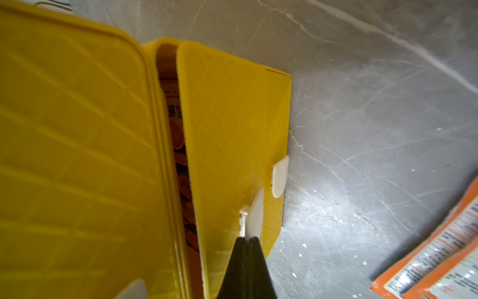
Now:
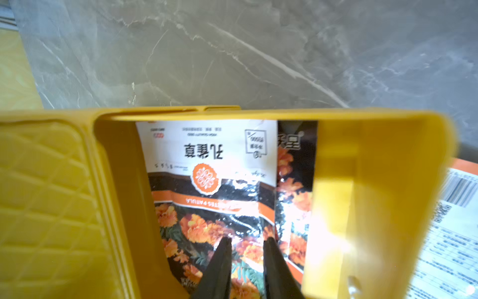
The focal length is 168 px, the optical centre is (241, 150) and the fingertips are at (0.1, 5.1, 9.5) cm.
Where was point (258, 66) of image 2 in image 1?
[318, 23]
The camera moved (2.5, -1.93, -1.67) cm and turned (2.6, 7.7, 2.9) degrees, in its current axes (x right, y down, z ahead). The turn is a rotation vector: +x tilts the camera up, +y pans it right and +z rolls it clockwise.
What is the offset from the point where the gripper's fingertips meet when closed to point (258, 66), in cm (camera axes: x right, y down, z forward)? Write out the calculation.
In image 1: (318, 23)
Lens distortion: small
Without the rotation = (318, 23) rotated by (-2.6, -7.7, -2.9) degrees = (284, 37)
Parallax in y = 37 - 66 = -29 px
Pixels from centre = 37 - 150 = -113 px
Depth = (focal length × move down - pixels from centre × move ahead) / parallax = (168 × (-1.93) - (-113) × (-1.67)) / (-29) = (-324.24 - 188.71) / (-29) = -512.95 / (-29) = 17.7 cm
Right of the camera ≈ 1.8 cm
Down from the camera ≈ -8.2 cm
From the fingertips = (right, down, depth) - fingertips = (1.8, -8.2, 17.7) - (0.1, 5.1, 9.5) = (1.7, -13.3, 8.2) cm
Would closing now pinch that exact spot? no
